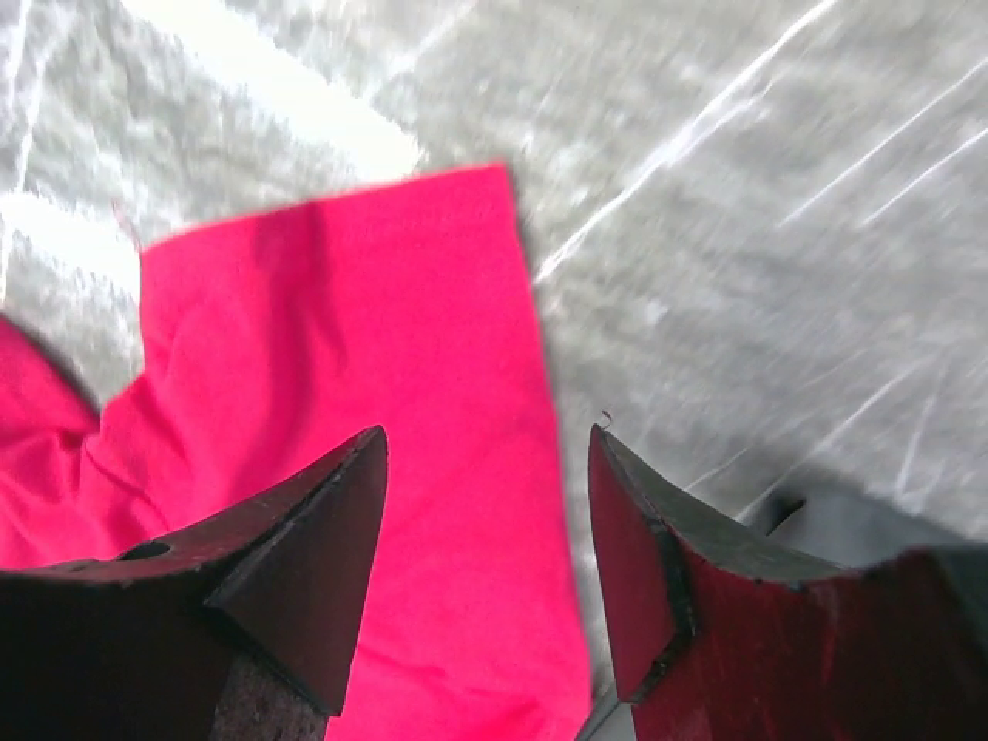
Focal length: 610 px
**Question:** need to line the fingers up with the red fabric located at x=303, y=324, which way, left or right?
**Answer:** For alignment with the red fabric located at x=303, y=324, the direction of travel is left.

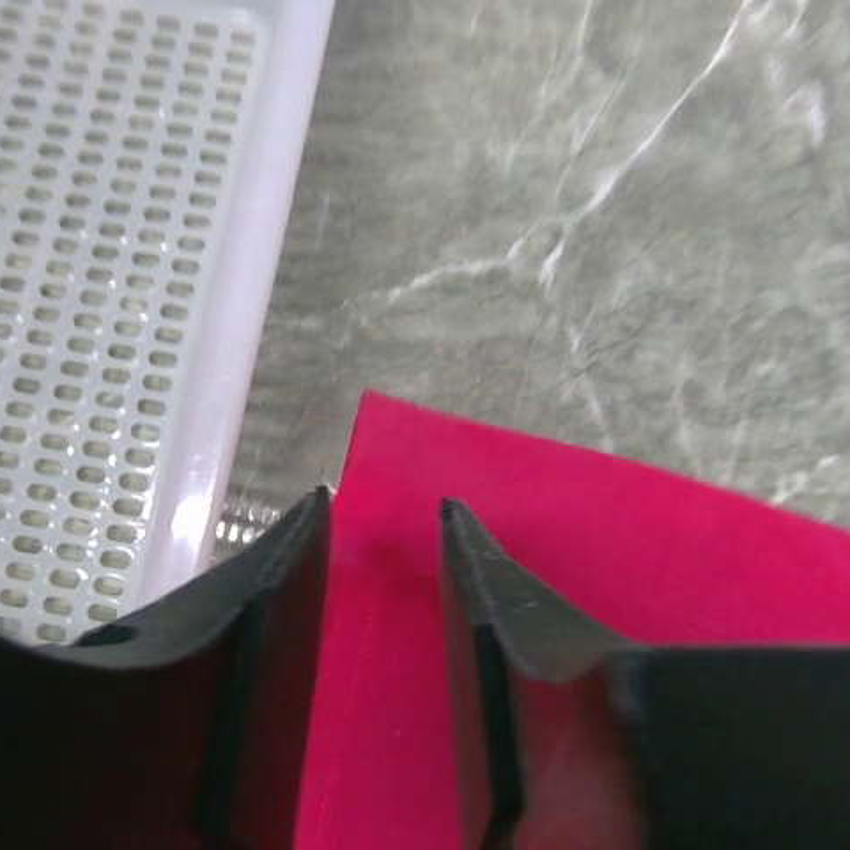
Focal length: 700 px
**Question:** need to line the fingers up with the white basket located at x=73, y=167, which way, left or right?
**Answer:** For alignment with the white basket located at x=73, y=167, the direction of travel is left.

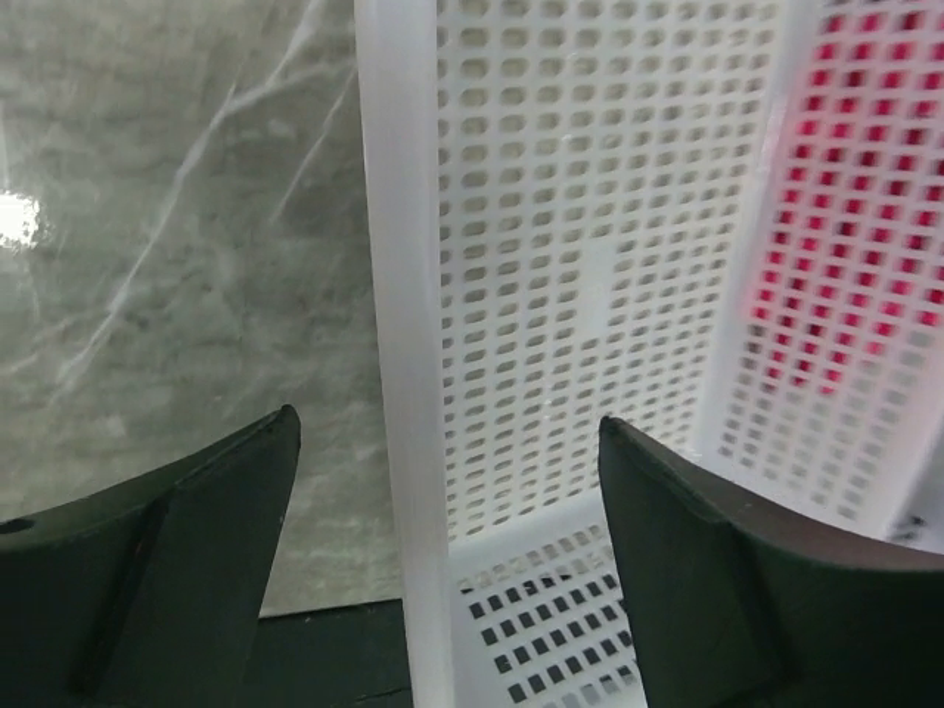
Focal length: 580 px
**Question:** need to line the fingers up with the white basket located at x=680, y=188, which way, left or right?
**Answer:** For alignment with the white basket located at x=680, y=188, the direction of travel is right.

